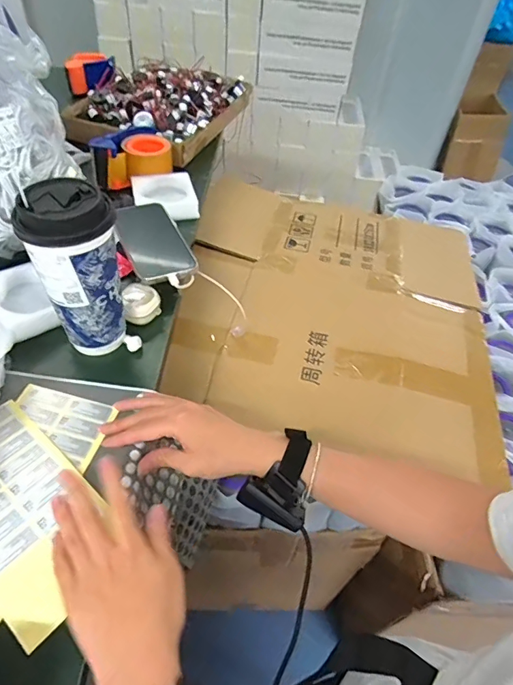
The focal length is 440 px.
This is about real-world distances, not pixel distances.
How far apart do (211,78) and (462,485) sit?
99.9cm

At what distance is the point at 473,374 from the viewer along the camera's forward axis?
0.679 metres

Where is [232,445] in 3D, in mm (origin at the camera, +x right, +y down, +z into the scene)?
(-23, 98, 414)

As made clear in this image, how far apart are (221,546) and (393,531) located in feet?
1.105

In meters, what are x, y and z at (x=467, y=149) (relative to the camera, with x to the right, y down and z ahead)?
(1.120, -1.025, 2.332)

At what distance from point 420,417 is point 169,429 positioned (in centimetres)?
35.2

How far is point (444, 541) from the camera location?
0.373 meters

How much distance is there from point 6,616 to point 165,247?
0.519 m

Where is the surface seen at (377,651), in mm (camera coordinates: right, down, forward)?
(113, 288, 405)

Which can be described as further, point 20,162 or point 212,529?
point 212,529

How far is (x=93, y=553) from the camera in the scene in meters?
0.344

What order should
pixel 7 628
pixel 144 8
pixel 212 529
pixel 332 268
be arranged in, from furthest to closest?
pixel 144 8 → pixel 332 268 → pixel 212 529 → pixel 7 628

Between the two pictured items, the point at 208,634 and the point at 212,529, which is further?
the point at 208,634

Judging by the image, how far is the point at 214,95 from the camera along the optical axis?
978 mm

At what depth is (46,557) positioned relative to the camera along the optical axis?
36.3 centimetres

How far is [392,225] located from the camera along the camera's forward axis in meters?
0.955

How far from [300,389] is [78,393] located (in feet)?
0.955

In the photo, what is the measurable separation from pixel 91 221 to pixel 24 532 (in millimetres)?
277

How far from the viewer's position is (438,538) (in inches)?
14.75

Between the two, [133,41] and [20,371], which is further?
[133,41]

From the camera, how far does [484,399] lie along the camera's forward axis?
650 millimetres

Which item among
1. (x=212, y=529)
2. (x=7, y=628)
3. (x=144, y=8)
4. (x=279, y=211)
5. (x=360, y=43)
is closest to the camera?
(x=7, y=628)

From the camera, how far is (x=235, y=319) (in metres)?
0.675
